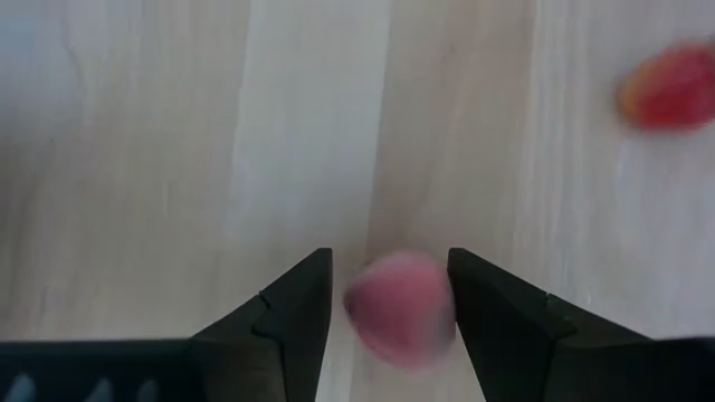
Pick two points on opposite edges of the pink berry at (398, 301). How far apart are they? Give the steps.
Actual size ≈ 3.4 cm
Edges: (384, 256), (421, 368)
Apparent size = √((421 − 384)² + (368 − 256)²) = 118 px
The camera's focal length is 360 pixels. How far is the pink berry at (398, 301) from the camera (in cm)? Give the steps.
Depth = focal length × actual size ÷ apparent size = 360 × 3.4 ÷ 118 = 10.4 cm
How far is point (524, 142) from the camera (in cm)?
12.0
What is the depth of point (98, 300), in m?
0.12
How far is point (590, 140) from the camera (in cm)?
12.1
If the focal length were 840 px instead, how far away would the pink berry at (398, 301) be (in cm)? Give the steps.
Depth = focal length × actual size ÷ apparent size = 840 × 3.4 ÷ 118 = 24.2 cm
